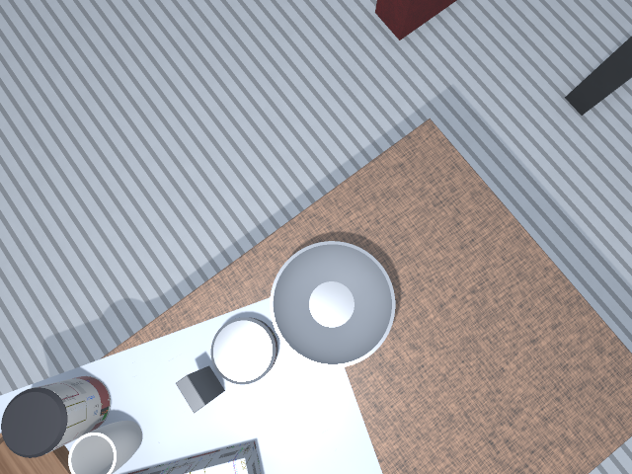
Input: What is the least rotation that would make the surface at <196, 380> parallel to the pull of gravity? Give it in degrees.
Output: 1
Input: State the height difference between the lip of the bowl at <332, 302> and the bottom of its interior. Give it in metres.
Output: 0.053
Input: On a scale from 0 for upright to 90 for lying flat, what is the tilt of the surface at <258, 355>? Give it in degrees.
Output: 90
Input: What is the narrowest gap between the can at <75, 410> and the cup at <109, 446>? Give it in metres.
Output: 0.009
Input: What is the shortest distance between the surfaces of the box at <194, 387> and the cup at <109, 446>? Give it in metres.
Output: 0.097
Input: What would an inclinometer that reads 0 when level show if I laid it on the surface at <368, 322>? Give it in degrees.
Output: 43
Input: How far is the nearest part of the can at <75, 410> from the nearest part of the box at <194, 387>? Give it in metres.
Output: 0.122
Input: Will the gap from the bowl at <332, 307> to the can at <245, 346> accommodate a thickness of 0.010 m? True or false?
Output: true
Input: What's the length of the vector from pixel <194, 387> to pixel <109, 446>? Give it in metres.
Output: 0.184
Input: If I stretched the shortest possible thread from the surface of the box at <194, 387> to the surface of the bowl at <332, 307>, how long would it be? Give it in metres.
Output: 0.105
